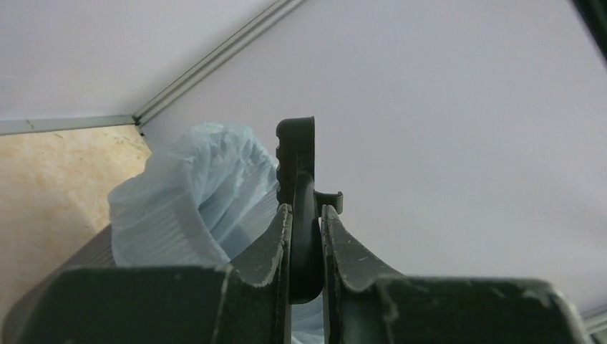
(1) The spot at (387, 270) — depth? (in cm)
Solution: about 8.1cm
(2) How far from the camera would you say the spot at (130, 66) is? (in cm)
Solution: about 56.5cm
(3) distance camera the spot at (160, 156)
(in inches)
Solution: about 11.4in
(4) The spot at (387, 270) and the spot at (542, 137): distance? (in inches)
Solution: about 31.2in
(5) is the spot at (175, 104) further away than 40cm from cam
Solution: yes
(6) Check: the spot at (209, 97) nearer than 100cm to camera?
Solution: yes
